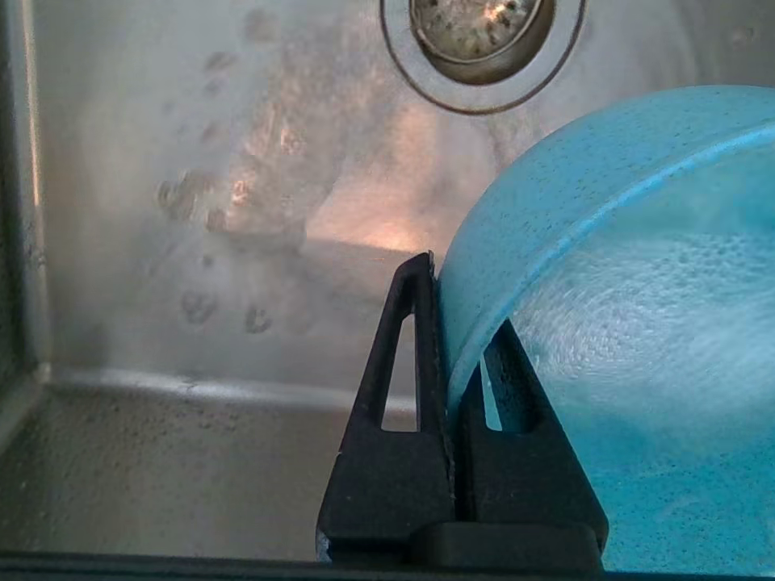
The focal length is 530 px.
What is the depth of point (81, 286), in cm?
32.0
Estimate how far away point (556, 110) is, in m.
0.33
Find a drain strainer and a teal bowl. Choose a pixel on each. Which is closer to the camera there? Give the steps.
Drain strainer: at (479, 51), depth ~ 31.1 cm
Teal bowl: at (734, 424), depth ~ 17.2 cm
Compare the depths: 17.2 < 31.1
Closer to the camera: teal bowl
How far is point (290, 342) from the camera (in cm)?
35.3
